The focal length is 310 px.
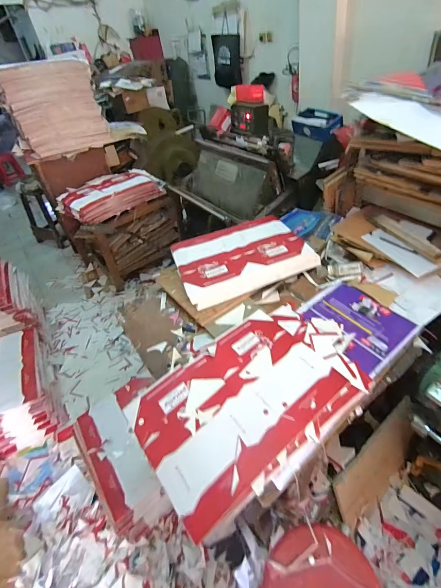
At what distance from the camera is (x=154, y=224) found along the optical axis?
8.172 feet

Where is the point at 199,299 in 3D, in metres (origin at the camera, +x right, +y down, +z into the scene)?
(-0.076, 0.013, 1.196)

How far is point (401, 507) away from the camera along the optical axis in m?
1.308

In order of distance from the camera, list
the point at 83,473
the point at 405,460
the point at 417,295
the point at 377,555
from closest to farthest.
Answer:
the point at 417,295
the point at 377,555
the point at 405,460
the point at 83,473

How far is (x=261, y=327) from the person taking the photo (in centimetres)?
108.6

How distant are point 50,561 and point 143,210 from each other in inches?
75.73

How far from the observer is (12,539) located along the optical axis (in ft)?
4.717

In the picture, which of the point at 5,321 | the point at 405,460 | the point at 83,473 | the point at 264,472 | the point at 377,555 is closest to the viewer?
the point at 264,472

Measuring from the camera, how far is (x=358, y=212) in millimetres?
1416

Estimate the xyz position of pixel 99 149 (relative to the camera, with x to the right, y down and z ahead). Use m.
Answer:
(-0.958, -1.166, 2.442)

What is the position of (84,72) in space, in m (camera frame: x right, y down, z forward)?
(-0.957, -1.574, 2.114)

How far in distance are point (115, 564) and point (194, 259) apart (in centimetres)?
123.3

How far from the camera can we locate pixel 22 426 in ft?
5.780

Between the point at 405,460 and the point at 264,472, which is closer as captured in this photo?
the point at 264,472

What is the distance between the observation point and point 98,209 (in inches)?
83.05

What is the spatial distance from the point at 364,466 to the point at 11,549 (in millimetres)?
1429

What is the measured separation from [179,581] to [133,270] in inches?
76.11

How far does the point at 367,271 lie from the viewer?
47.25 inches

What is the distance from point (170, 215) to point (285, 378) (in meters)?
1.932

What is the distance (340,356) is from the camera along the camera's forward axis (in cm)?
96.1

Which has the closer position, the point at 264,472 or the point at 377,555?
the point at 264,472

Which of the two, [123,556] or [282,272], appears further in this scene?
[123,556]

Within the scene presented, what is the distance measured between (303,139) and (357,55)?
119.6cm
